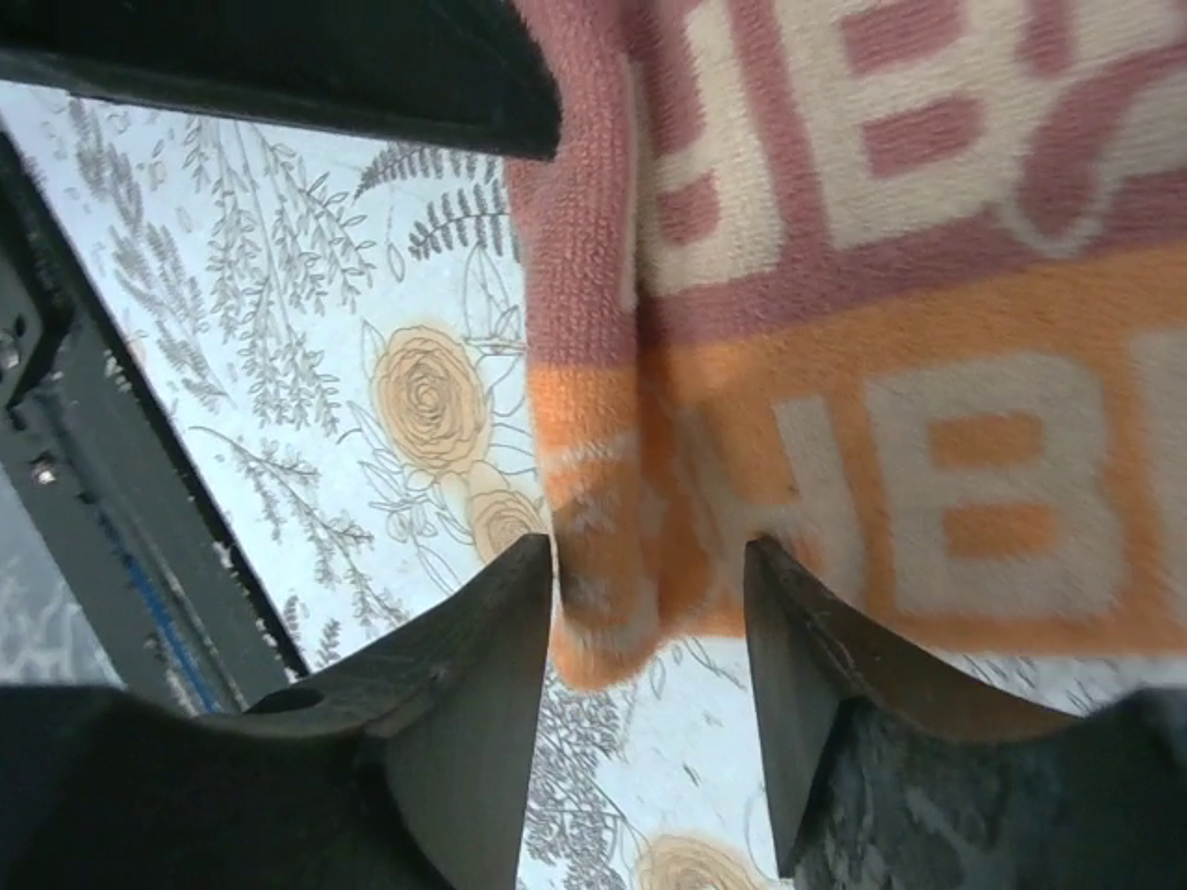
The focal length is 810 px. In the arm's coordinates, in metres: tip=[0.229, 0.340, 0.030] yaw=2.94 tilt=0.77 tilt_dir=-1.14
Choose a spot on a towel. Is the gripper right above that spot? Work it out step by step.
Towel: pixel (980, 254)
Where the gripper would land: (648, 546)
Offset right in the image ~ 0.051 m
Offset up in the image ~ 0.053 m
Image right, in the arm's axes = (cos(yaw), sin(yaw)) = (cos(2.94), sin(2.94)) = (-0.980, 0.200)
Image up, in the arm's axes = (-sin(yaw), cos(yaw)) = (-0.200, -0.980)
Move = offset right * image right + offset up * image up = 0.051 * (-0.980, 0.200) + 0.053 * (-0.200, -0.980) = (-0.061, -0.042) m
Goal = tip + move = (0.229, 0.340) + (-0.061, -0.042) = (0.168, 0.298) m
Distance to move = sqrt((-0.061)**2 + (-0.042)**2) = 0.074 m
Lined up (within 0.02 m)? 0.074 >= 0.02, so no
